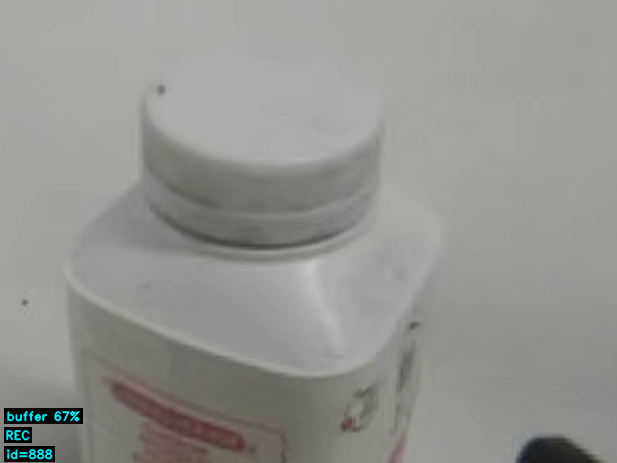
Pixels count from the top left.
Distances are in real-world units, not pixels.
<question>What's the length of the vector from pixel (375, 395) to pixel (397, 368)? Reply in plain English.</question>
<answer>It's about 0.010 m.</answer>
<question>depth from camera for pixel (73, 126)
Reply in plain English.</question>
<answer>0.354 m from the camera.</answer>
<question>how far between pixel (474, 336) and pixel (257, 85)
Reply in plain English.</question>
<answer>The distance is about 0.142 m.</answer>
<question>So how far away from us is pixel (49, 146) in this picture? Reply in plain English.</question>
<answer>It's 0.344 m away.</answer>
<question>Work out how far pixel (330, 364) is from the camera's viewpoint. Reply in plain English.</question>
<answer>0.153 m.</answer>
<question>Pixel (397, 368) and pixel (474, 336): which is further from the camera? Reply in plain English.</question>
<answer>Looks like pixel (474, 336).</answer>
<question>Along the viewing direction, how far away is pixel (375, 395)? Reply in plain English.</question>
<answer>0.165 m.</answer>
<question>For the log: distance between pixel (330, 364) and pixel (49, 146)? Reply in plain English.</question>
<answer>Around 0.219 m.</answer>
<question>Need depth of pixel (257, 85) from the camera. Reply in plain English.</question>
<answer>The camera is 0.165 m from pixel (257, 85).</answer>
